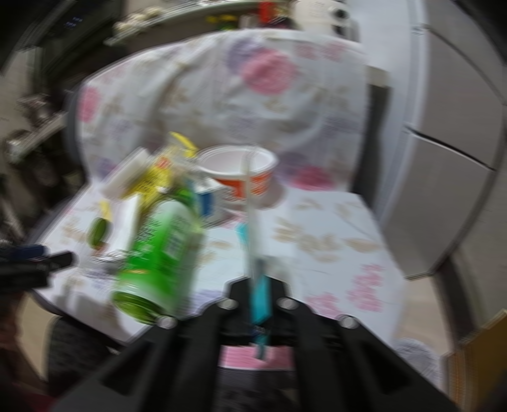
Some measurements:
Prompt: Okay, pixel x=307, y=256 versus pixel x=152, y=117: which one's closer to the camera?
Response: pixel x=307, y=256

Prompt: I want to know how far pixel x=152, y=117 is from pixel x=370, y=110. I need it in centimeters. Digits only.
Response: 59.3

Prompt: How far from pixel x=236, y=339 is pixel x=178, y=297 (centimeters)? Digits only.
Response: 17.2

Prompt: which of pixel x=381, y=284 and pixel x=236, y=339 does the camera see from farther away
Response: pixel x=381, y=284

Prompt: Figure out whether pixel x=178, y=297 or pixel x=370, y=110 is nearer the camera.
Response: pixel x=178, y=297

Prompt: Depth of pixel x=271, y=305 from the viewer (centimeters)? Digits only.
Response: 8.1

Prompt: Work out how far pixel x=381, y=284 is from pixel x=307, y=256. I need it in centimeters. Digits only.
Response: 11.1

